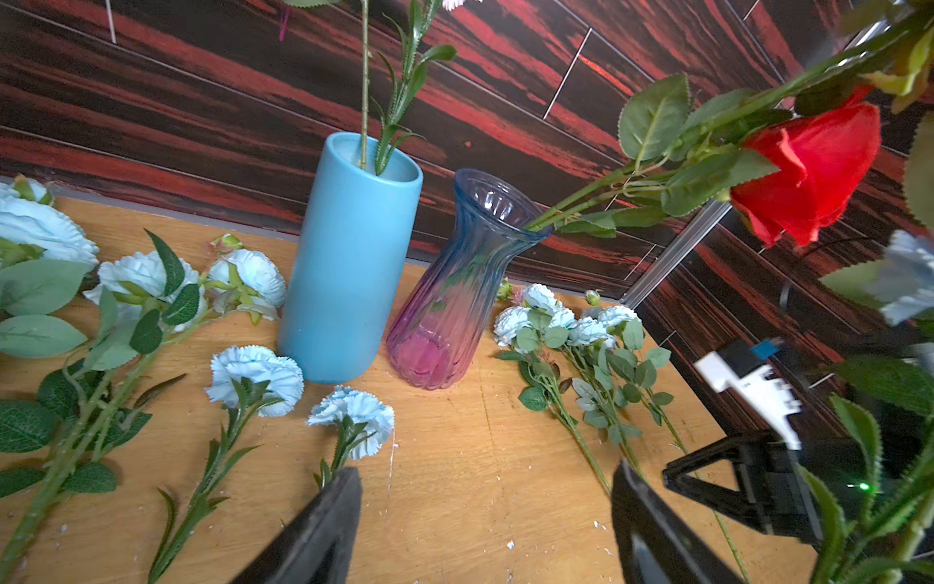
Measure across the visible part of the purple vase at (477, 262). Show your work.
Real size ≈ 22.5 cm
Edge pixels: (425, 388), (510, 185)
Size in pixels = √((510 - 425)² + (388 - 185)²) = 220 px
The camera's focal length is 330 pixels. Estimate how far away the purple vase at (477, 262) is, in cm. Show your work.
Depth = focal length × real size / size in pixels = 330 × 22.5 / 220 = 33.8 cm
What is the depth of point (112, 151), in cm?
34.6
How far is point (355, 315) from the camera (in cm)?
28.5
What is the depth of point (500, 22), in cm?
37.4
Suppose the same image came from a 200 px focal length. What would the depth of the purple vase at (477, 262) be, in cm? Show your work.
Depth = focal length × real size / size in pixels = 200 × 22.5 / 220 = 20.5 cm
